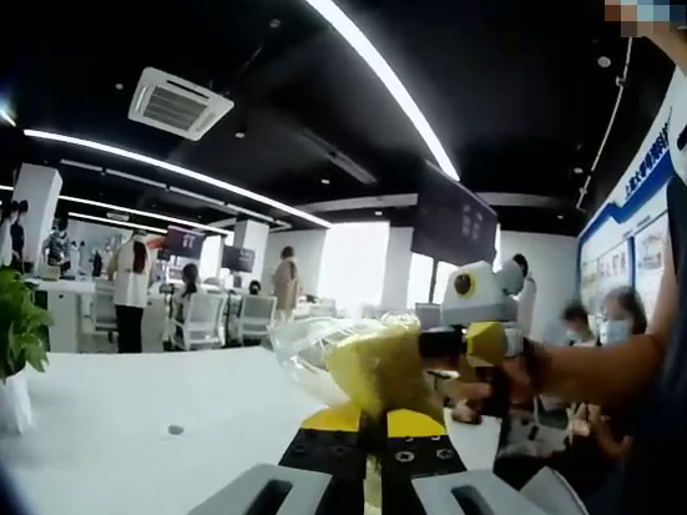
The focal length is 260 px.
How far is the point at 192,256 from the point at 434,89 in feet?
10.621

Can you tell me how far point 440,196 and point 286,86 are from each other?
1956 mm

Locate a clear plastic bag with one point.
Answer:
(368, 362)

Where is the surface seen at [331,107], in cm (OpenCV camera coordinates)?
(-16.2, -148.9, 232.8)

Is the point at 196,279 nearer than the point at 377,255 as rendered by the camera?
Yes

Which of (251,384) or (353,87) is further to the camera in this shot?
(353,87)

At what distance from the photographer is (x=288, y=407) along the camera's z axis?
2.172ft

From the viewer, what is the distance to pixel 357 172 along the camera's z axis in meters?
3.640

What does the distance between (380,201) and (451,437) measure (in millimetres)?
4015

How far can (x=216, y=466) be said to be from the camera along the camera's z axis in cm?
33.2

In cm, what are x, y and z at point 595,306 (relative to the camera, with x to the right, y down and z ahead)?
(264.2, 45.6, 179.6)

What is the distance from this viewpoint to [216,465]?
33.6 cm

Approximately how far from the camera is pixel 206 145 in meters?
2.973

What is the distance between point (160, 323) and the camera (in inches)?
95.51

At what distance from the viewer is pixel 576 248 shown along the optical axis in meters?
2.795

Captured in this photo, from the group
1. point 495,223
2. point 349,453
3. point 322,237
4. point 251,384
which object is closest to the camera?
point 349,453

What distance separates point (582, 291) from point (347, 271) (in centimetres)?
435.7

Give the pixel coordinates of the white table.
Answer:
(124,443)

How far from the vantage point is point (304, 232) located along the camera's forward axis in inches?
245.02
